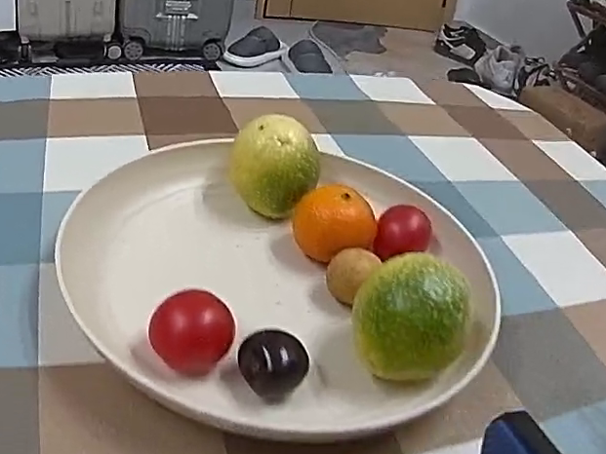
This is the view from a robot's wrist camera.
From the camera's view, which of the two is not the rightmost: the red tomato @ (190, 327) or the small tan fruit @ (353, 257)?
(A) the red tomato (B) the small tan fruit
(A) the red tomato

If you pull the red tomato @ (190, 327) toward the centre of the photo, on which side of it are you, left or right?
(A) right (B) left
(A) right

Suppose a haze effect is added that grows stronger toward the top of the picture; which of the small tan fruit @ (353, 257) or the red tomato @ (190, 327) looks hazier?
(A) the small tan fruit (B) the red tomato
(A) the small tan fruit

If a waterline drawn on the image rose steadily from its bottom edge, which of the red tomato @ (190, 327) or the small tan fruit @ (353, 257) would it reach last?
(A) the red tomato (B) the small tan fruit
(B) the small tan fruit

